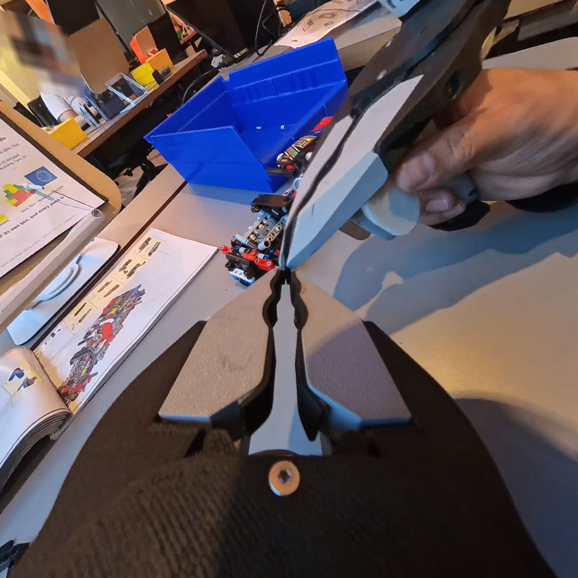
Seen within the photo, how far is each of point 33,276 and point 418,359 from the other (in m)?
0.47

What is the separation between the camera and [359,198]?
12.5 centimetres

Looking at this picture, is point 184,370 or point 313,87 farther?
point 313,87

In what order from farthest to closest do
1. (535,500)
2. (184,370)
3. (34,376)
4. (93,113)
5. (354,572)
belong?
(93,113), (34,376), (535,500), (184,370), (354,572)

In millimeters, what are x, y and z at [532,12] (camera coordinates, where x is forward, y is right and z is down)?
(356, 322, -366)

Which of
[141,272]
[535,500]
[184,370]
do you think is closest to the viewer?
[184,370]

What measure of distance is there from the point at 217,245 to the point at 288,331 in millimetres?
191

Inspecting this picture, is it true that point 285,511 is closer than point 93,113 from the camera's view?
Yes

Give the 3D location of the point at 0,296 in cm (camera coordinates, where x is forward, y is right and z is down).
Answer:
(34.3, -38.4, 1.0)

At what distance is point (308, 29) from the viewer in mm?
501

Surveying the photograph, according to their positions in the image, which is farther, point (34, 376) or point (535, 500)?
point (34, 376)

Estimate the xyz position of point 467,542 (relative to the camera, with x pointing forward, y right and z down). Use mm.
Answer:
(41, 29, 41)

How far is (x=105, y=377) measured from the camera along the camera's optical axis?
0.932ft

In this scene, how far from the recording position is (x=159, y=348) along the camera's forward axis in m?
0.28

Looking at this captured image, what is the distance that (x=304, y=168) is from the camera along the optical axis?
289mm

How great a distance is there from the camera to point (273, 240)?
0.887 ft

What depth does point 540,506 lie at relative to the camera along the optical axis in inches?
4.70

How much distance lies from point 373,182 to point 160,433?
0.412 ft

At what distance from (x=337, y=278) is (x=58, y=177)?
468 mm

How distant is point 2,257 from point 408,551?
51.8 centimetres

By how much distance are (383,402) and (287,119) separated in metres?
0.56

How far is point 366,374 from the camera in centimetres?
7.5

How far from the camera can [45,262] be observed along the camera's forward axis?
14.30 inches
